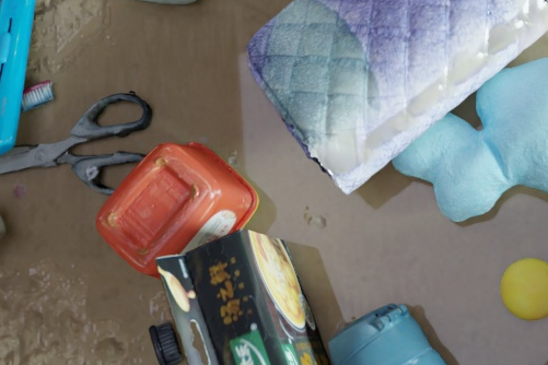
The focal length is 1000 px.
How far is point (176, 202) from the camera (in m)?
0.65
